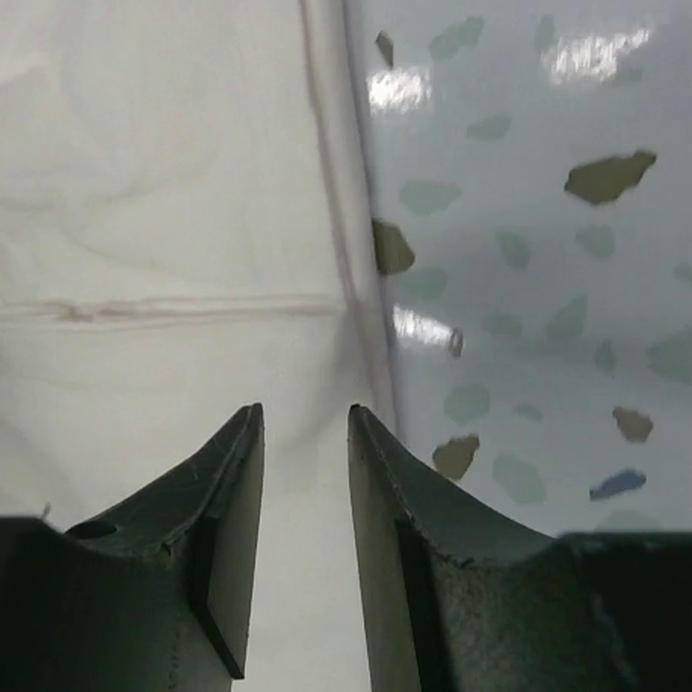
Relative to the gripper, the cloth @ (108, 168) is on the left.
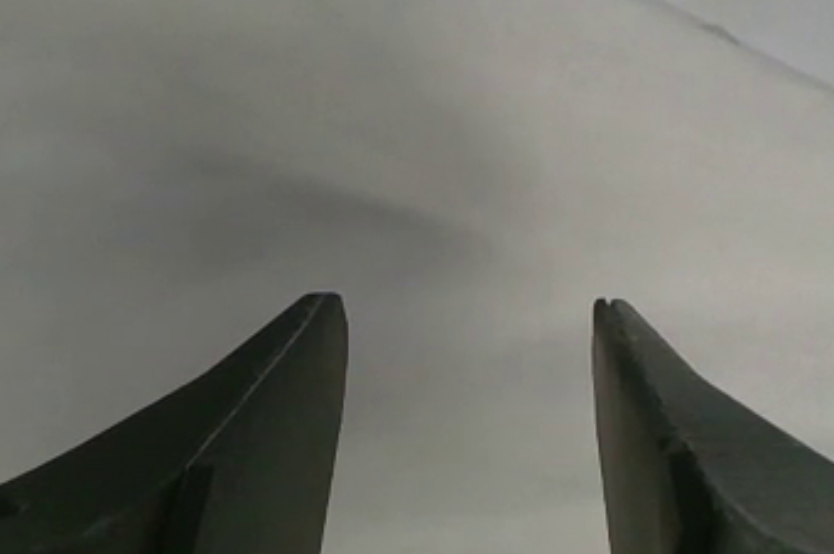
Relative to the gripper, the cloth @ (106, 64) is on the left.
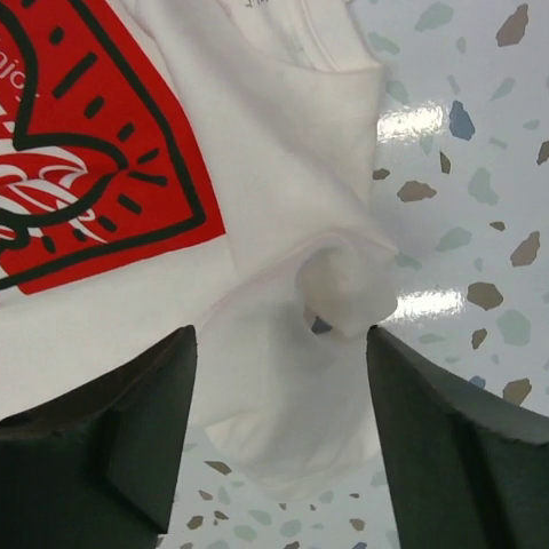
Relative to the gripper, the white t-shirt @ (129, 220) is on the left.
